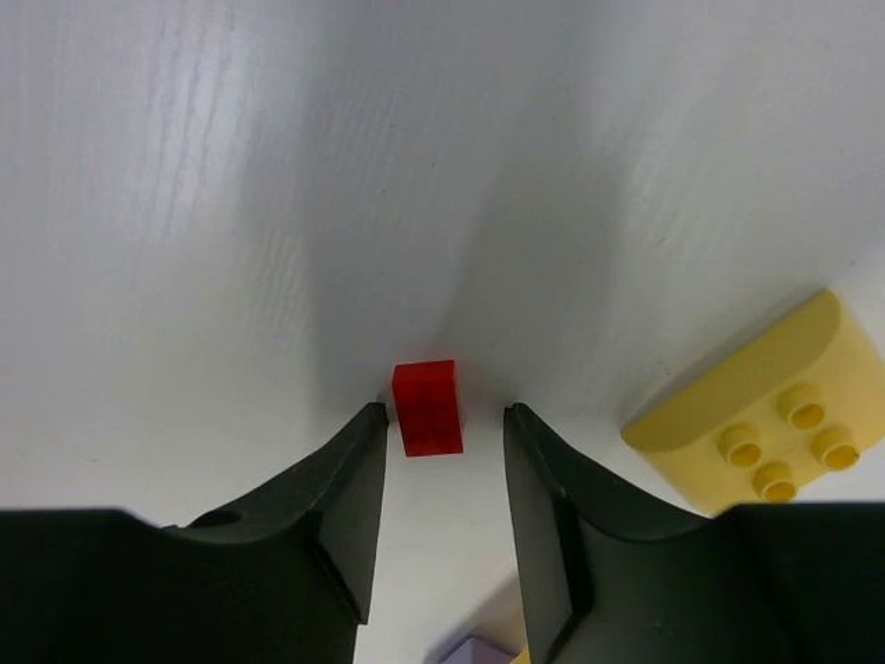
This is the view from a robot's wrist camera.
The width of the red brick is 1.7 cm.
The camera is separated from the red brick by 14.0 cm.
From where the picture was taken, the yellow bricks is about 12.6 cm away.
